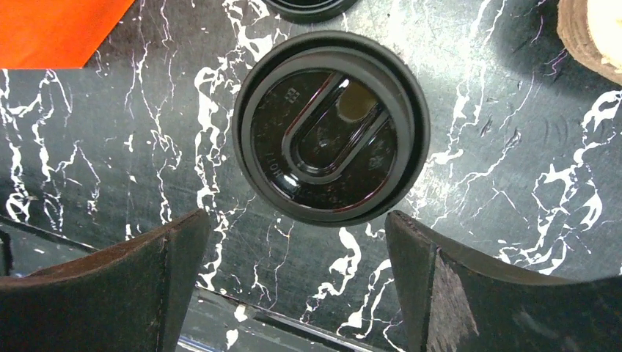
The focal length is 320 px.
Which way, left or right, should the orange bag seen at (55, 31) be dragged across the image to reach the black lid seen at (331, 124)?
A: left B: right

B

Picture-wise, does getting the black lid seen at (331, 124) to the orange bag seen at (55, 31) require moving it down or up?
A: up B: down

A

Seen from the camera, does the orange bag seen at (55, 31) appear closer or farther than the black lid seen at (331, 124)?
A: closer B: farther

B

